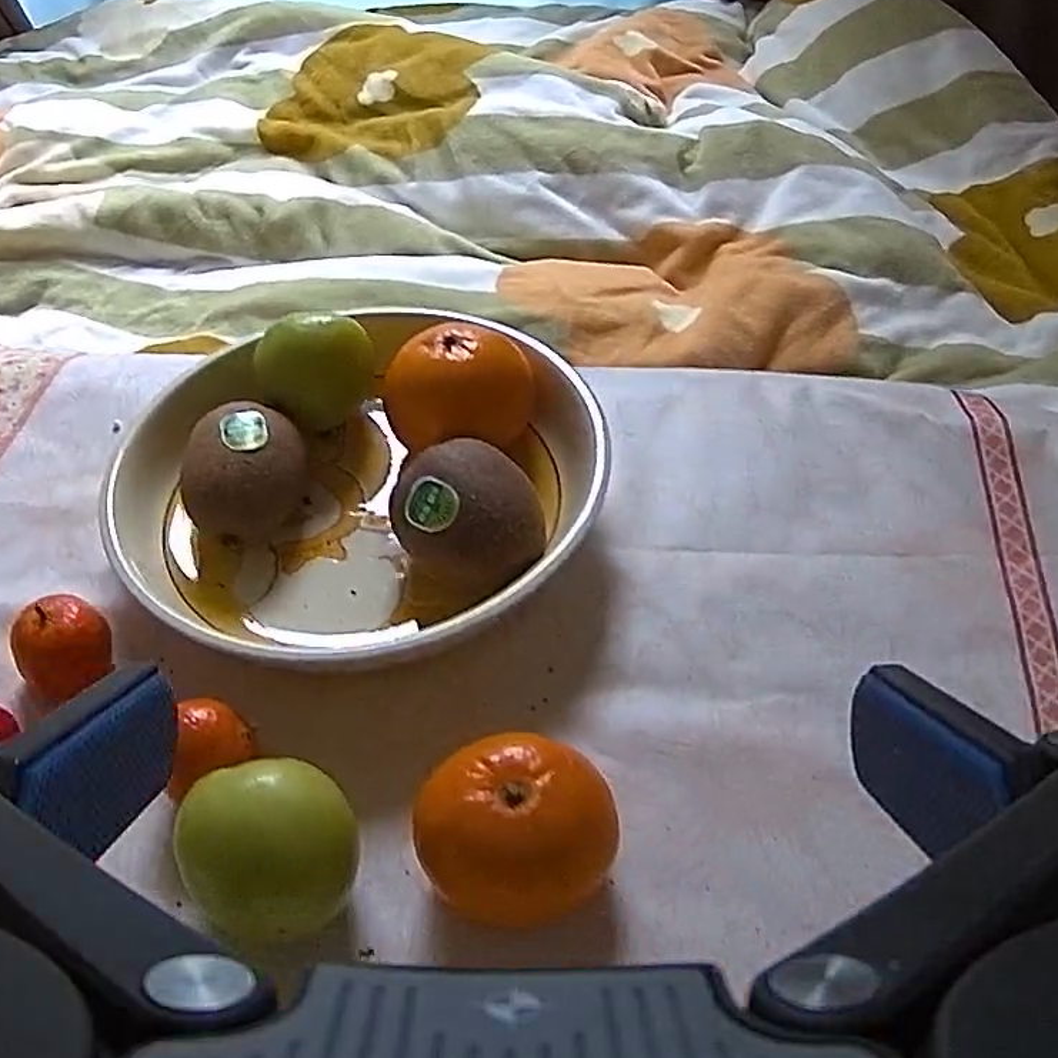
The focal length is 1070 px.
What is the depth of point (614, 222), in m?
0.925
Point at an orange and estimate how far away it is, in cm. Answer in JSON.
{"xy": [511, 824], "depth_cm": 27.9}
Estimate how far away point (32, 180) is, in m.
1.101
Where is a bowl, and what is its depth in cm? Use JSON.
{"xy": [330, 598], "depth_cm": 39.6}
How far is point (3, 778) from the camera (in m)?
0.091
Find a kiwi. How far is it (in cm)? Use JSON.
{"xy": [243, 476], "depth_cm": 40.1}
